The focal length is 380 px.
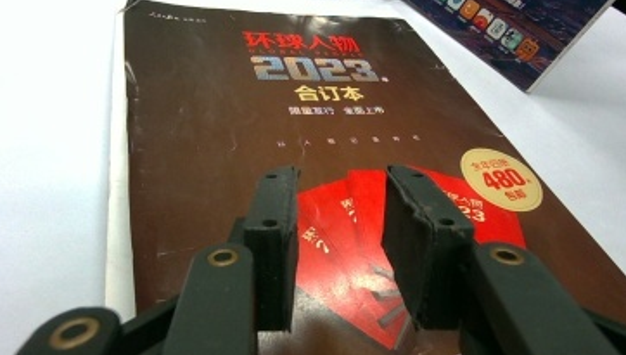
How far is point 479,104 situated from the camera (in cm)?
25.1

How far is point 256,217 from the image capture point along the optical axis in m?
0.077

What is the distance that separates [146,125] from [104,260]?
0.063 meters

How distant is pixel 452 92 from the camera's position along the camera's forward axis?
0.251 m

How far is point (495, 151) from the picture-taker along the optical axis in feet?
0.715

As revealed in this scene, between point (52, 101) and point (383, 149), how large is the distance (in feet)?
0.516

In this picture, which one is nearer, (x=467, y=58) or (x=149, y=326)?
(x=149, y=326)

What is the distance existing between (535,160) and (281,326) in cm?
20.9

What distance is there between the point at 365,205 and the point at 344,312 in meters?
0.051

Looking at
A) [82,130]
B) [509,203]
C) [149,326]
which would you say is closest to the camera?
[149,326]

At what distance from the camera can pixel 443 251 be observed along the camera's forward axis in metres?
0.074

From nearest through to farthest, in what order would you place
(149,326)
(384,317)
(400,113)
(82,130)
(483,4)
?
1. (149,326)
2. (384,317)
3. (82,130)
4. (400,113)
5. (483,4)

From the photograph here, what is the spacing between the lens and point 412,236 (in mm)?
83

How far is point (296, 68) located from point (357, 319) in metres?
0.151

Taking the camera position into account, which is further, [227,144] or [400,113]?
[400,113]

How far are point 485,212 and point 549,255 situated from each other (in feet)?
0.108

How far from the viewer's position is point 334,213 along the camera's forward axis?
6.24 inches

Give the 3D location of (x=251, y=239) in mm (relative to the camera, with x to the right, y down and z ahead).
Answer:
(-12, 12, 73)

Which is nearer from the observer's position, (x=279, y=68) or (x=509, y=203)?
(x=509, y=203)

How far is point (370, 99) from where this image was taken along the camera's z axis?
222 mm

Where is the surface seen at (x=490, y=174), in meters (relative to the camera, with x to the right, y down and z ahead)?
(0.095, -0.002, 0.202)

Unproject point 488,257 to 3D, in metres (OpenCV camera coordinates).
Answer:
(0.032, 0.015, 0.069)

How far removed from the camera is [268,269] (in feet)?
0.241
